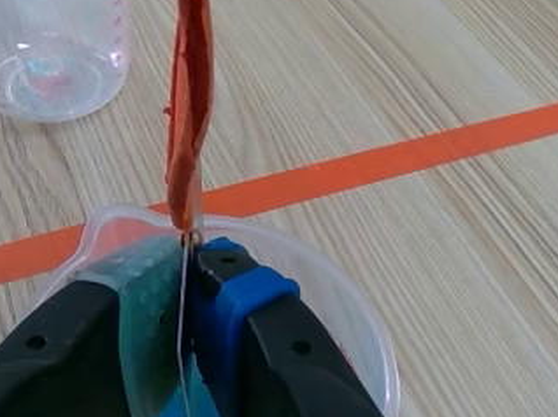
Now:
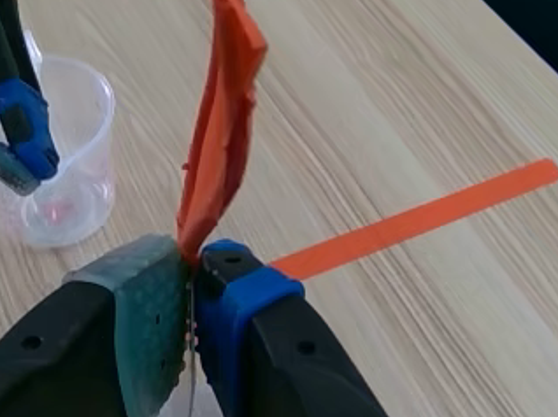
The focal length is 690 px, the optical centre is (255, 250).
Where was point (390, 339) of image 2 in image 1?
[482, 260]
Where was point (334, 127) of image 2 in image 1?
[401, 28]
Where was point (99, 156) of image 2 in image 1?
out of view
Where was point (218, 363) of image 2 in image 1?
on the gripper
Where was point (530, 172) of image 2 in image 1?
out of view
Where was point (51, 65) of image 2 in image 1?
out of view
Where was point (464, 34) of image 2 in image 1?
out of view
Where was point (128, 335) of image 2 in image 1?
on the gripper
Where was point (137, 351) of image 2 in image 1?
on the gripper
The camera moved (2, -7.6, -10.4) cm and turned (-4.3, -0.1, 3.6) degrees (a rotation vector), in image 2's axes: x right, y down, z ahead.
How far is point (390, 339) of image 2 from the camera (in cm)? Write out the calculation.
Same point in image 1: (482, 260)
Lens distortion: small
Without the rotation = (482, 260) rotated by (4.3, 0.1, -3.6) degrees = (482, 194)
Shift in y = 194 - 339 = -145 px
Pixels from centre = 194 - 250 = -56 px
Depth = (focal length × move down - pixels from centre × move ahead) / shift = (690 × (-7.6) - (-56) × (-10.4)) / (-145) = (-5244 - 582.4) / (-145) = -5826.4 / (-145) = 40.2 cm
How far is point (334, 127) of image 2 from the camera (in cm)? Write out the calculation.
Same point in image 1: (401, 28)
Lens distortion: small
Without the rotation = (401, 28) rotated by (4.3, 0.1, -3.6) degrees = (390, -40)
Shift in y = -40 - 127 = -167 px
Pixels from centre = -40 - 250 = -290 px
Depth = (focal length × move down - pixels from centre × move ahead) / shift = (690 × (-7.6) - (-290) × (-10.4)) / (-167) = (-5244 - 3016) / (-167) = -8260 / (-167) = 49.5 cm
